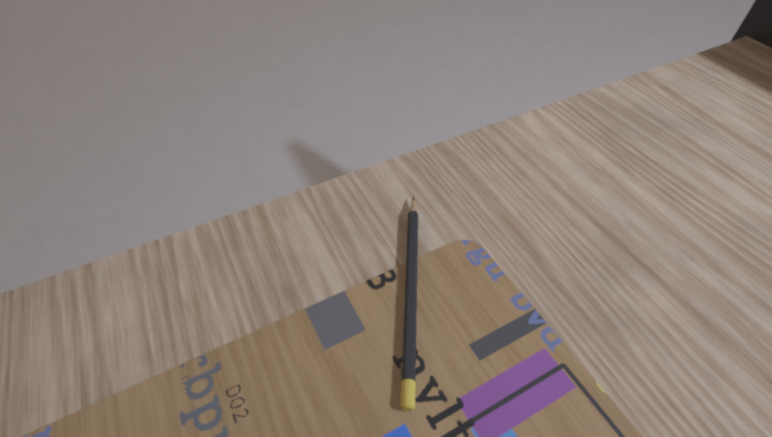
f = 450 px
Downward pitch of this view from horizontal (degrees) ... 49
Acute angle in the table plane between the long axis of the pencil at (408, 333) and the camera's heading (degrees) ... 4
